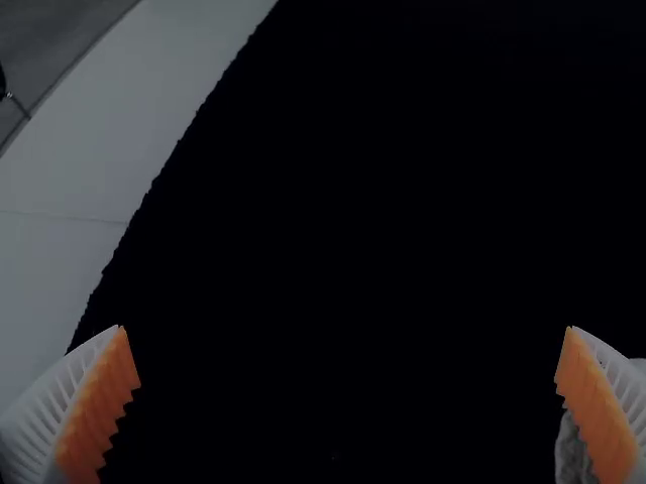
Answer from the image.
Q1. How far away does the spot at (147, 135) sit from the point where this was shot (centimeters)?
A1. ~39.9 cm

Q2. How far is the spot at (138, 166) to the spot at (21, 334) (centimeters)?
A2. ~15.4 cm

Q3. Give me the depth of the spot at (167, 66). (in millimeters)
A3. ~469 mm

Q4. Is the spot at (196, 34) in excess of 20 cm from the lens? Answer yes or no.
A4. Yes

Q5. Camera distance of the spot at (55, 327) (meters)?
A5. ~0.286 m

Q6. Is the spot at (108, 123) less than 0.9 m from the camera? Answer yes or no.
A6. Yes

